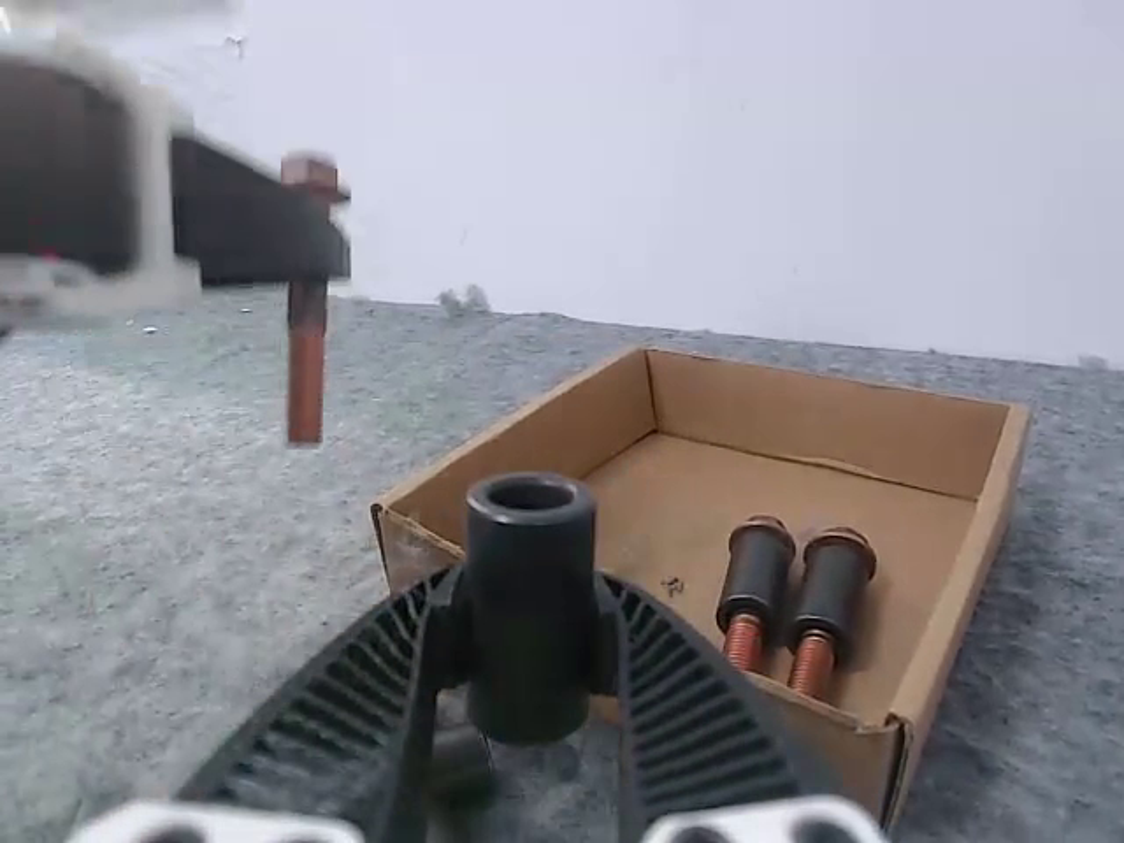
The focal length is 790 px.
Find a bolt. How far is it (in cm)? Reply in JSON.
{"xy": [763, 548], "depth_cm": 23.5}
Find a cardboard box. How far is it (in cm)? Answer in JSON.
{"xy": [689, 446], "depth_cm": 32.8}
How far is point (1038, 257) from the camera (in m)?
0.362
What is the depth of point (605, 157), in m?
0.441
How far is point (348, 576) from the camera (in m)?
0.268
